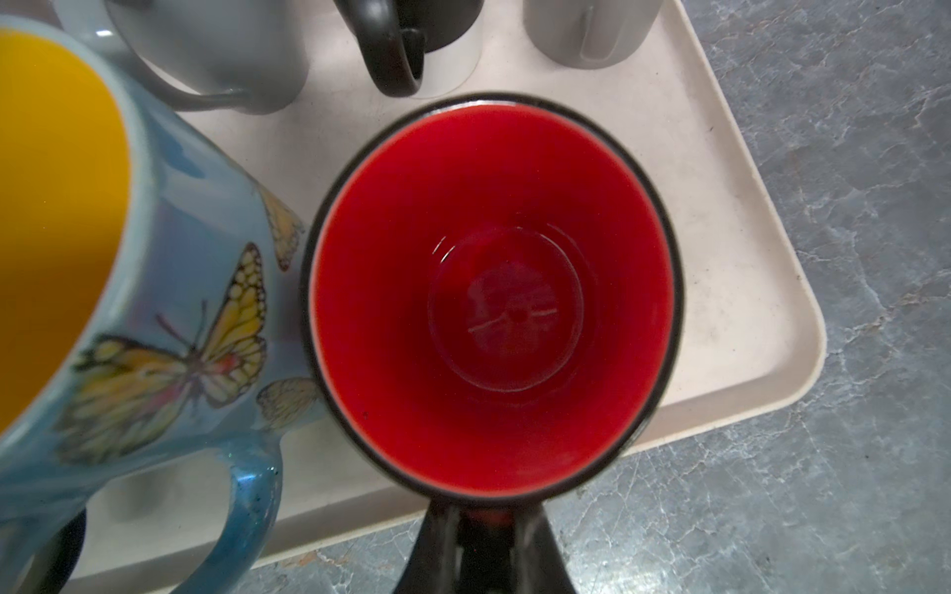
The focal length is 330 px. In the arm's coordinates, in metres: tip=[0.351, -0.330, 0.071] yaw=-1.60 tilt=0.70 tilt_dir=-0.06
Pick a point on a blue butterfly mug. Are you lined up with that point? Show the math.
Blue butterfly mug: pixel (154, 329)
Where the gripper would land if lowered straight down: (484, 481)
Error right in the picture ≈ -0.057 m
Error up in the picture ≈ 0.035 m
Picture right, in the arm's axes = (cos(yaw), sin(yaw)) = (cos(-1.60), sin(-1.60)) = (-0.029, -1.000)
Picture up, in the arm's axes = (-sin(yaw), cos(yaw)) = (1.000, -0.029)
Move = error right × picture right + error up × picture up = -0.057 × (-0.029, -1.000) + 0.035 × (1.000, -0.029) = (0.037, 0.056) m
Target = tip + move = (0.351, -0.330) + (0.037, 0.056) = (0.388, -0.274) m
Distance to move = √(0.037² + 0.056²) = 0.067 m
Lined up (within 0.02 m)? 0.067 ≥ 0.02, so no
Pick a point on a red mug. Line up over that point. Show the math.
Red mug: pixel (494, 308)
Where the gripper would land if lowered straight down: (484, 481)
Error right in the picture ≈ 0.004 m
Error up in the picture ≈ 0.053 m
Picture right, in the arm's axes = (cos(yaw), sin(yaw)) = (cos(-1.60), sin(-1.60)) = (-0.029, -1.000)
Picture up, in the arm's axes = (-sin(yaw), cos(yaw)) = (1.000, -0.029)
Move = error right × picture right + error up × picture up = 0.004 × (-0.029, -1.000) + 0.053 × (1.000, -0.029) = (0.053, -0.006) m
Target = tip + move = (0.351, -0.330) + (0.053, -0.006) = (0.404, -0.336) m
Distance to move = √(0.053² + (-0.006)²) = 0.053 m
Lined up to begin with (within 0.02 m)? 0.053 ≥ 0.02, so no
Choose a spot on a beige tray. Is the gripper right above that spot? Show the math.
Beige tray: pixel (746, 308)
Where the gripper would land if lowered straight down: (484, 481)
Error right in the picture ≈ 0.123 m
Error up in the picture ≈ 0.057 m
Picture right, in the arm's axes = (cos(yaw), sin(yaw)) = (cos(-1.60), sin(-1.60)) = (-0.029, -1.000)
Picture up, in the arm's axes = (-sin(yaw), cos(yaw)) = (1.000, -0.029)
Move = error right × picture right + error up × picture up = 0.123 × (-0.029, -1.000) + 0.057 × (1.000, -0.029) = (0.053, -0.125) m
Target = tip + move = (0.351, -0.330) + (0.053, -0.125) = (0.404, -0.455) m
Distance to move = √(0.053² + (-0.125)²) = 0.136 m
Lined up (within 0.02 m)? 0.136 ≥ 0.02, so no
